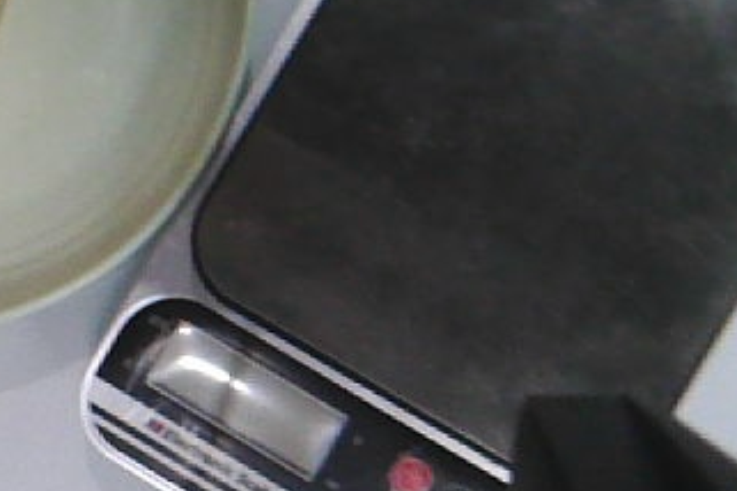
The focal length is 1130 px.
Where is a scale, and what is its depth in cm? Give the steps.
Location: (520, 154)
Opposite edges: (238, 110), (689, 376)
Size in the image = √((689 − 238)² + (376 − 110)²) = 524 px
Actual size ≈ 13.7 cm
Depth = focal length × actual size / size in the image = 1130 × 13.7 / 524 = 29.5 cm
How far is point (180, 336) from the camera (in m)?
0.319
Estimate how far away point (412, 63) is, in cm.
30.4
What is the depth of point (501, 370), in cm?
30.0
